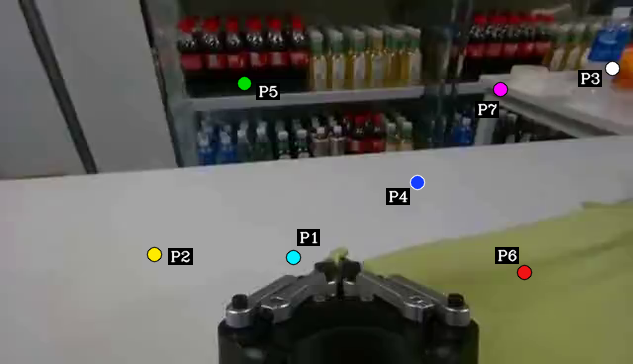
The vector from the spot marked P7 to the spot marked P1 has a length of 99.2 cm.
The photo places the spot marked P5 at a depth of 116.4 cm.
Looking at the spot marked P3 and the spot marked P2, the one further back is the spot marked P3.
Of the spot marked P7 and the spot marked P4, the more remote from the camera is the spot marked P7.
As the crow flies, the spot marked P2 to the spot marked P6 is 35.9 cm.
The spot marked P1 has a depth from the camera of 32.5 cm.
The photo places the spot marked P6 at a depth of 30.0 cm.
